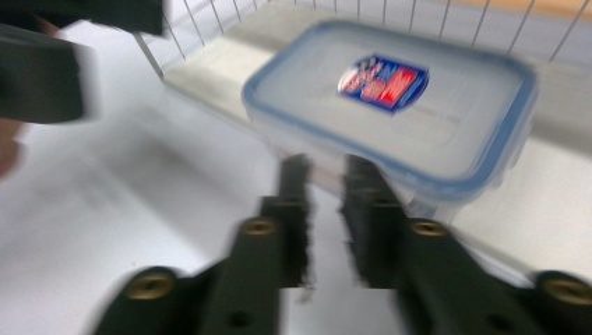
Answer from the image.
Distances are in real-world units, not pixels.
Q1. What is the direct line distance between the spot at (228, 198) and the spot at (48, 80)? Roughly is fine. Answer in a sentence.
A1. The spot at (228, 198) and the spot at (48, 80) are 126 millimeters apart.

Q2. Which is closer: the spot at (567, 307), the spot at (218, 120)? Answer in a sentence.
A2. Looking at the spot at (567, 307) and the spot at (218, 120), the camera sits closer to the spot at (567, 307).

Q3. How far from the camera would you say the spot at (453, 155) is? Roughly is fine. Answer in a sentence.
A3. The camera sees the spot at (453, 155) at a depth of 121 millimeters.

